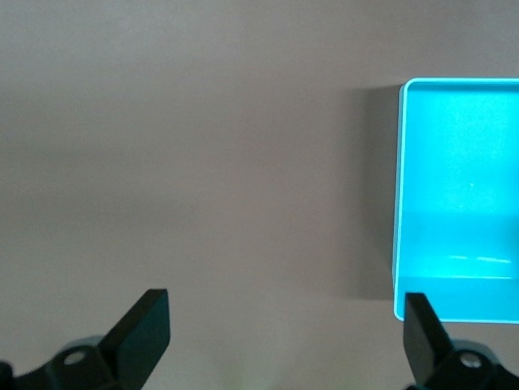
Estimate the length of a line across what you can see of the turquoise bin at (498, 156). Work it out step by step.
Physical size ≈ 31.3 cm
Edges: (496, 322), (506, 79)
Apparent size = √((506 - 496)² + (322 - 79)²) = 243 px
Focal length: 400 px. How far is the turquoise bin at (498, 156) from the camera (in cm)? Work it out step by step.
Depth = focal length · physical size / apparent size = 400 · 31.3 / 243 = 51.5 cm
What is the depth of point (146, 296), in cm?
14.2
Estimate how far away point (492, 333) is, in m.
0.601
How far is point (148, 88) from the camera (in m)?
0.554
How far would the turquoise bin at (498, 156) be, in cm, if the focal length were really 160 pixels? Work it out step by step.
Depth = focal length · physical size / apparent size = 160 · 31.3 / 243 = 20.6 cm
